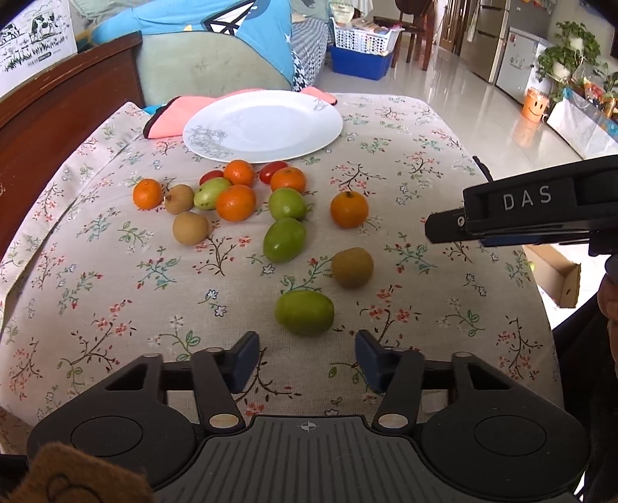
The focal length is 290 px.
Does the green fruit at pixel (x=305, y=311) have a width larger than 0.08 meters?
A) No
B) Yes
A
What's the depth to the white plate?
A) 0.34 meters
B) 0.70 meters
A
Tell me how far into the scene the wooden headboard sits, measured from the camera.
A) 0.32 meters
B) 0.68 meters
A
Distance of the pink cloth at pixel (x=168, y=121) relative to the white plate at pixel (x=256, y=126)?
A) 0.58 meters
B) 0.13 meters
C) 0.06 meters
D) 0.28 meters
B
